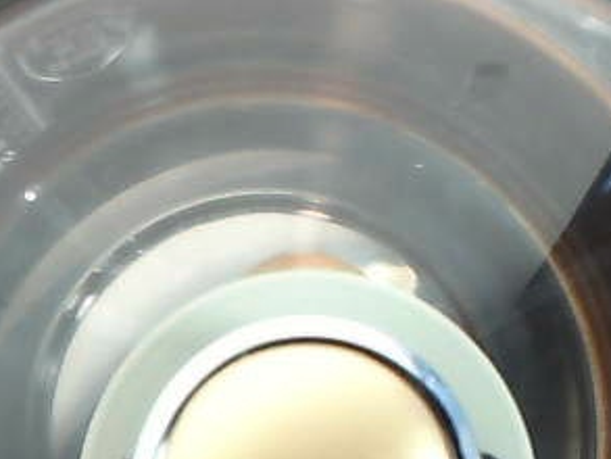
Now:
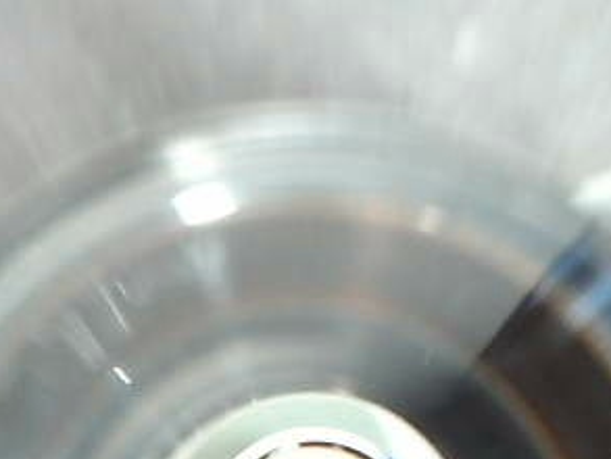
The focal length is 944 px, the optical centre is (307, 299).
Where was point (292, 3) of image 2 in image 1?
out of view
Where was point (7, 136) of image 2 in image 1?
out of view
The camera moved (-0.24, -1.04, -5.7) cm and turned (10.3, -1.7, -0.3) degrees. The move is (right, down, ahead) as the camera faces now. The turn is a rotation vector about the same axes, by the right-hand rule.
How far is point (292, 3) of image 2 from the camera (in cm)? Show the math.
Same point in image 1: out of view, so can't triangulate
Depth by eye ≈ 44.6 cm
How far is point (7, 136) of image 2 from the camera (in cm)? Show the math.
Same point in image 1: out of view, so can't triangulate
Depth by eye ≈ 42.6 cm
